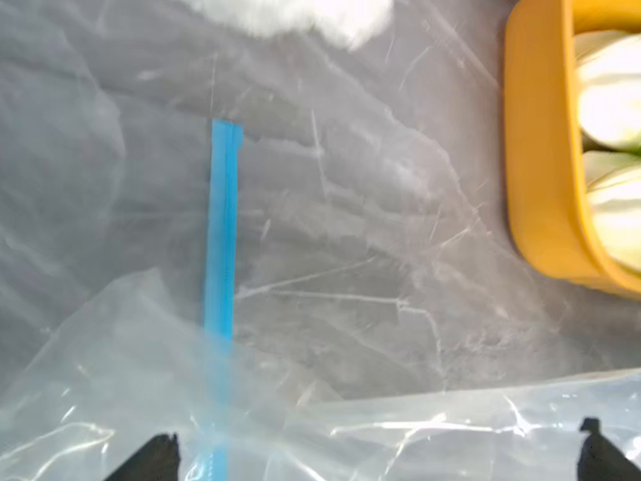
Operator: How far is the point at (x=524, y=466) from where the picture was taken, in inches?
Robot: 10.4 in
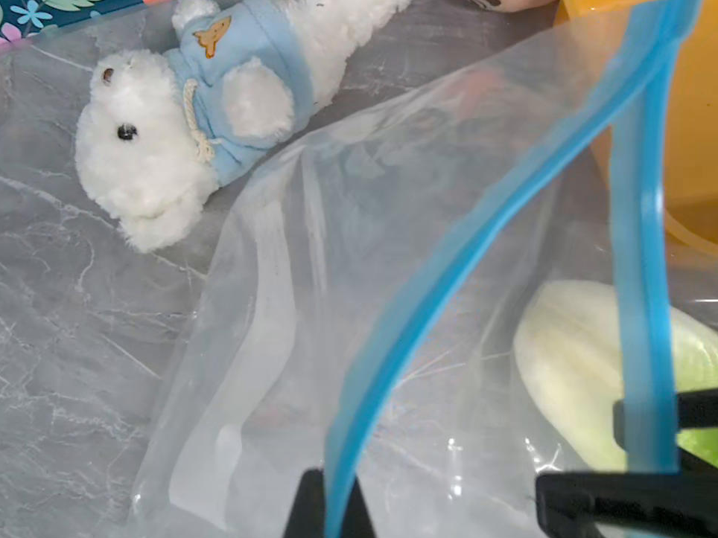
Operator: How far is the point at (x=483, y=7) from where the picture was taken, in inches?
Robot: 15.8 in
